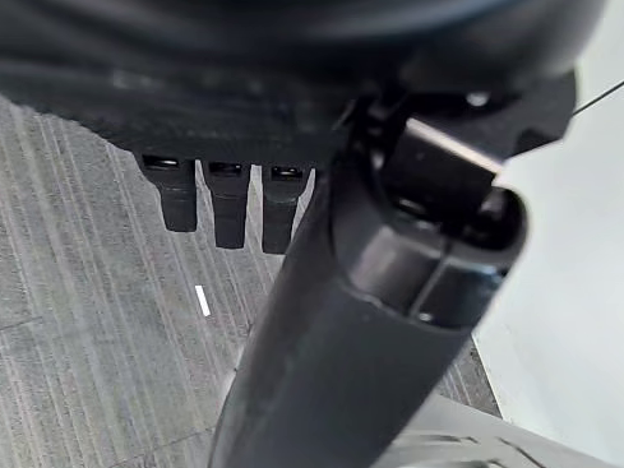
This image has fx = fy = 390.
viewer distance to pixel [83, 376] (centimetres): 53.6
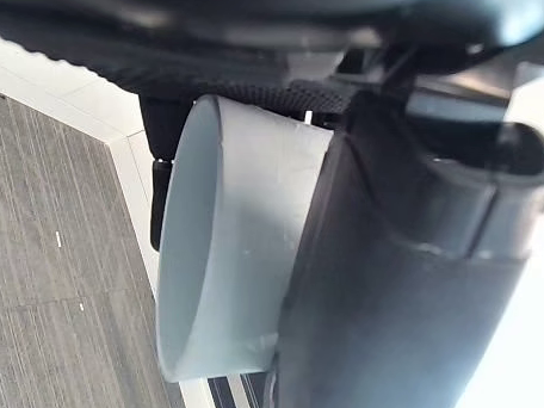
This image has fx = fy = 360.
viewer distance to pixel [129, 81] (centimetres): 10.0
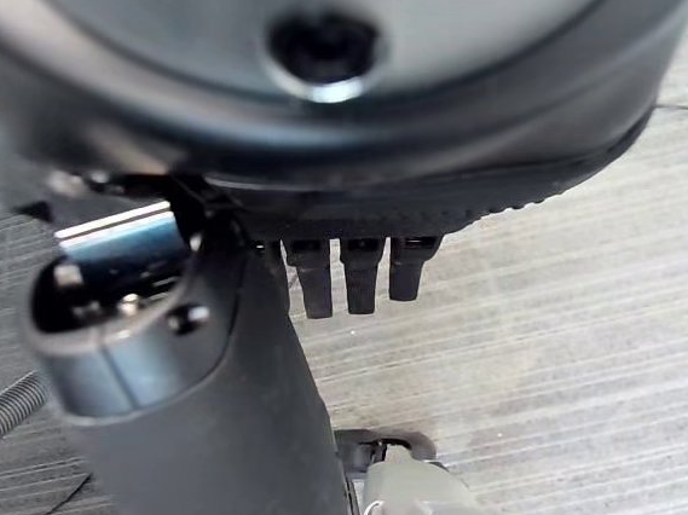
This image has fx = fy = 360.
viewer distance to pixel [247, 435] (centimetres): 6.3
